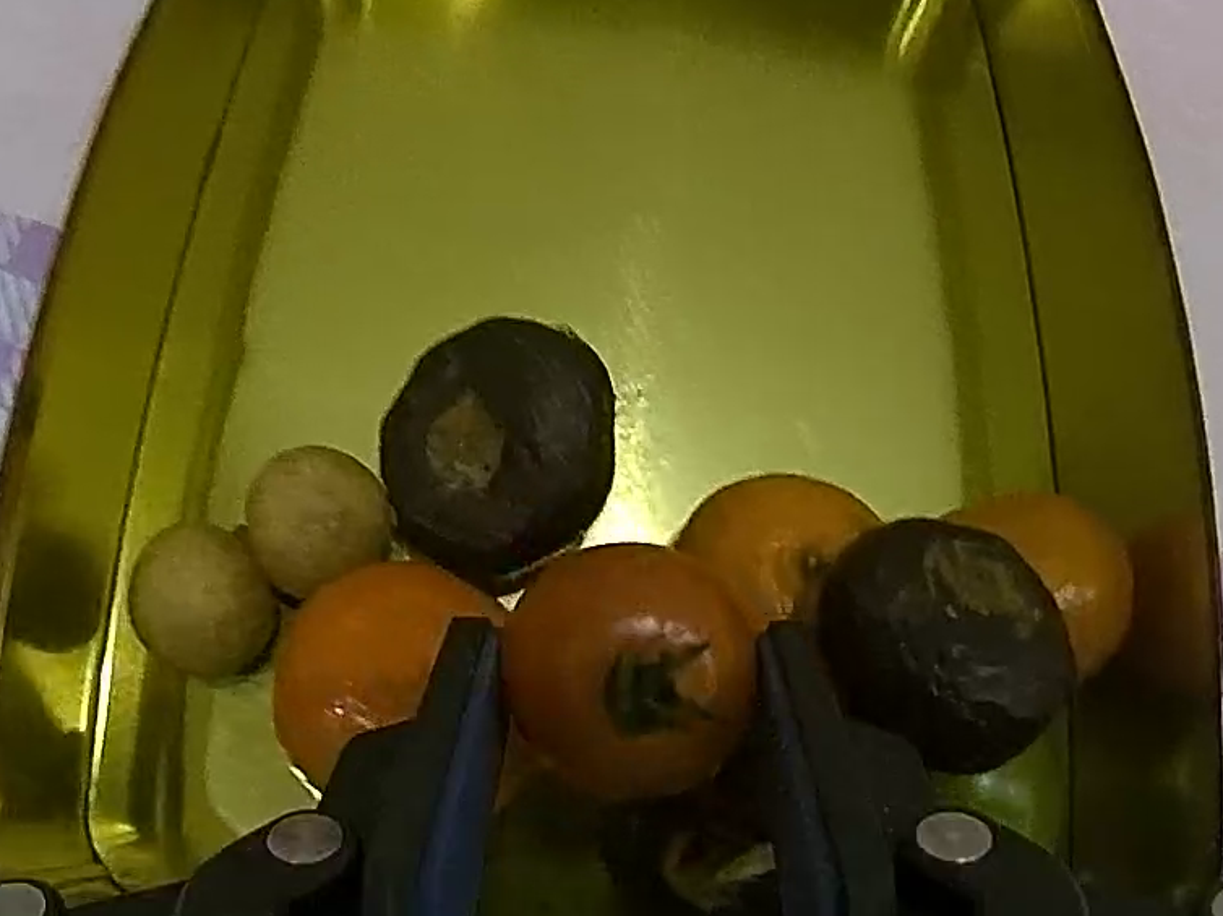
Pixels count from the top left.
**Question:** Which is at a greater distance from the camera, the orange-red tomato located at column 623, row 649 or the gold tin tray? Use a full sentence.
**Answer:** Between the orange-red tomato located at column 623, row 649 and the gold tin tray, the more distant from the lens is the gold tin tray.

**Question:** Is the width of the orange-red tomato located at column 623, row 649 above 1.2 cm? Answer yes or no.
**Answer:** yes

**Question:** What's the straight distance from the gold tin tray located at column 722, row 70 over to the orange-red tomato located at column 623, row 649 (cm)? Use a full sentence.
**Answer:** As the crow flies, the gold tin tray located at column 722, row 70 to the orange-red tomato located at column 623, row 649 is 15.1 cm.

